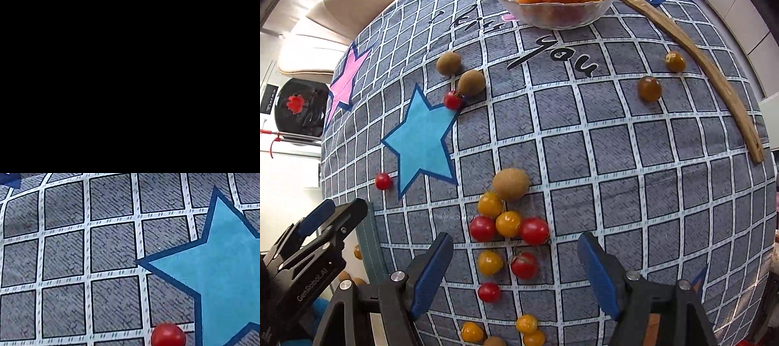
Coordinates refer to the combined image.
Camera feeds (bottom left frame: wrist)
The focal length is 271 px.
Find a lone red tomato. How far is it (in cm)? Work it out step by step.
Pixel: (167, 337)
Endpoints: (150, 339), (186, 339)
Apparent size = 186 - 150 = 36 px
True size ≈ 2.2 cm
Distance from the camera = focal length · true size / apparent size = 271 · 2.2 / 36 = 16.6 cm
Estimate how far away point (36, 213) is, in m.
0.20
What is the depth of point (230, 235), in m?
0.19
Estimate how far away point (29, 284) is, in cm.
19.2
